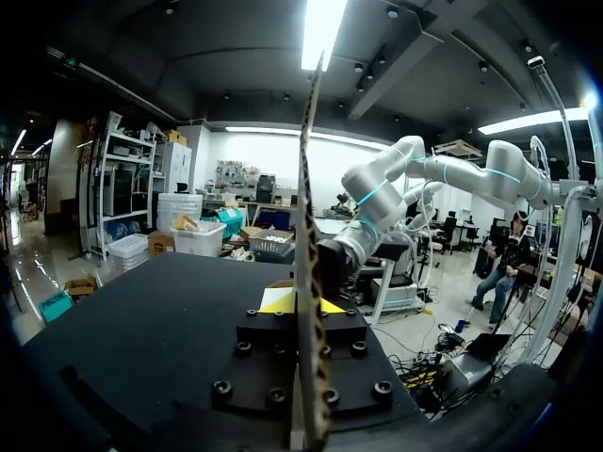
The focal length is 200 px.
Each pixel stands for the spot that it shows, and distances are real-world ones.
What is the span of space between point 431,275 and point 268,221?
11.258 ft

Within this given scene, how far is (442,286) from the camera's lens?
89.85 inches

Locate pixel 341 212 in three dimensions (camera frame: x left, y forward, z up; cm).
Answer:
(-82.3, 422.2, 19.0)

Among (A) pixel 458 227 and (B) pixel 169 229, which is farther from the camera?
(A) pixel 458 227

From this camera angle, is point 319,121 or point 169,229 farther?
point 319,121

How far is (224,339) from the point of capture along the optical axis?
289mm

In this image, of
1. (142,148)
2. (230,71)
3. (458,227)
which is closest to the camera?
(142,148)

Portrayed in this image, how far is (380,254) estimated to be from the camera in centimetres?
133.7

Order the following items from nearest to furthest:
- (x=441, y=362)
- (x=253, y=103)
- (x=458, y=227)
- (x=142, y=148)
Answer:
1. (x=441, y=362)
2. (x=142, y=148)
3. (x=253, y=103)
4. (x=458, y=227)

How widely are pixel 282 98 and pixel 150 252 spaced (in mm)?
4317

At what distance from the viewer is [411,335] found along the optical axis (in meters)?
1.283

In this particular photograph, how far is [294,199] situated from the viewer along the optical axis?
4.602 meters

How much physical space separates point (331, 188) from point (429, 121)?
3.244 m

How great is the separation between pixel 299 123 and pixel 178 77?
3041mm

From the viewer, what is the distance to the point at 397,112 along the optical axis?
3962 millimetres

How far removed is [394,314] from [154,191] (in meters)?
4.287

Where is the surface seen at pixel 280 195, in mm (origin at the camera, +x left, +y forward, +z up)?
(533, 4604, 603)

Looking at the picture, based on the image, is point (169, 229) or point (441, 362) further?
point (169, 229)

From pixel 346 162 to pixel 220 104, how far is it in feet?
11.735

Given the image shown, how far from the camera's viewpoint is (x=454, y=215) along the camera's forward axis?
14.630 feet

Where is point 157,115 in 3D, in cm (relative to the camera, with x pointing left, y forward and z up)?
(336.6, 320.1, 245.5)

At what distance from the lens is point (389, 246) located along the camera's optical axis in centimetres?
133.0

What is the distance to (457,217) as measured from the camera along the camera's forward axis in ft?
15.957
